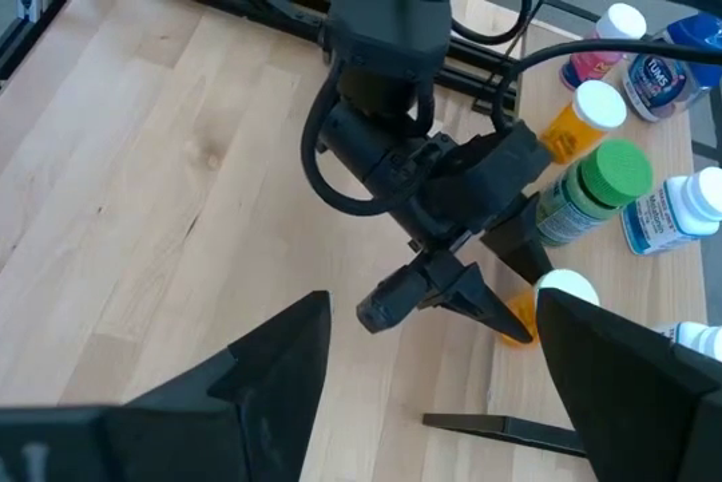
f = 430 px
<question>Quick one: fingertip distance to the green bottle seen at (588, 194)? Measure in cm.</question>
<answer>23.2 cm</answer>
